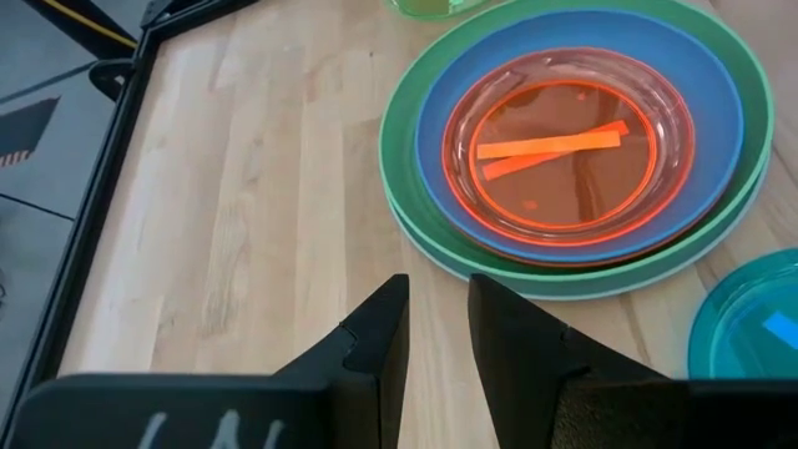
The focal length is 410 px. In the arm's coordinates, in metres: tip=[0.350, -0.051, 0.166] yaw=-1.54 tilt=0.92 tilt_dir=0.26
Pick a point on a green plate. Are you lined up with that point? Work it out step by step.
Green plate: pixel (425, 220)
Spot straight below the gripper: (499, 392)
Offset right in the image ~ -0.033 m
Offset up in the image ~ 0.106 m
Image right, in the arm's axes = (cos(yaw), sin(yaw)) = (cos(-1.54), sin(-1.54)) = (0.031, -1.000)
Image up, in the arm's axes = (-sin(yaw), cos(yaw)) = (1.000, 0.031)
Move = offset right * image right + offset up * image up = -0.033 * (0.031, -1.000) + 0.106 * (1.000, 0.031) = (0.105, 0.036) m
New position = tip + move = (0.350, -0.051) + (0.105, 0.036) = (0.455, -0.015) m
Length of the move = sqrt(0.105**2 + 0.036**2) = 0.111 m
Lined up (within 0.02 m)? 0.111 >= 0.02, so no
